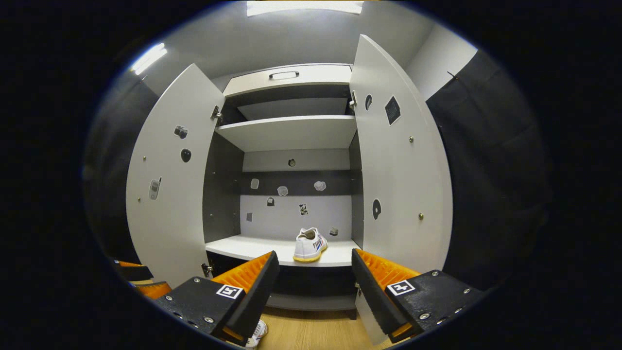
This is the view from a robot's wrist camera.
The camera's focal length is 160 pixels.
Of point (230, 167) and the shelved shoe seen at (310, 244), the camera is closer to the shelved shoe seen at (310, 244).
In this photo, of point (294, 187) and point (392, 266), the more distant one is point (294, 187).
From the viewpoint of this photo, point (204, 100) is 34.8 cm away.
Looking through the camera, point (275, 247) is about 47.3 cm away.
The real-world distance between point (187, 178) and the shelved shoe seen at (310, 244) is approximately 38.4 cm.
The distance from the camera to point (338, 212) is 62.6 cm.
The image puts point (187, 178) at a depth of 32.1 cm.
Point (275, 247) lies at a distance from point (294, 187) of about 29.5 cm.
